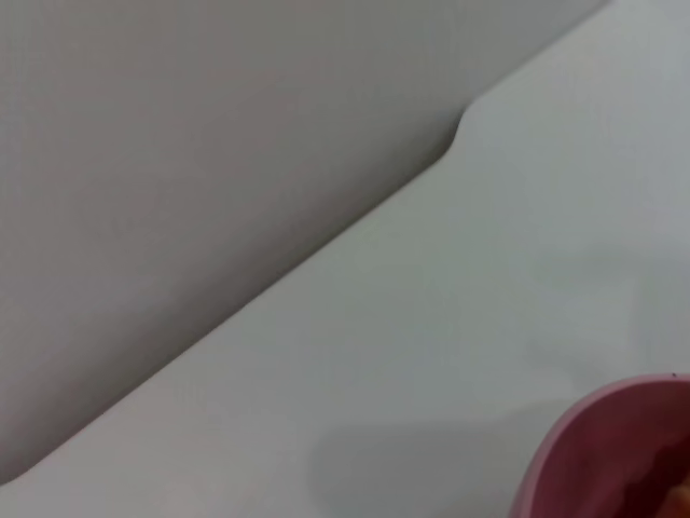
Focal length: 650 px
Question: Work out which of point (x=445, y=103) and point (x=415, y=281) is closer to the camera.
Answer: I'd say point (x=415, y=281).

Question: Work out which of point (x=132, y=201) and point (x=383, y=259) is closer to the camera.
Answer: I'd say point (x=132, y=201).

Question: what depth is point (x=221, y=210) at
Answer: Approximately 14.1in.

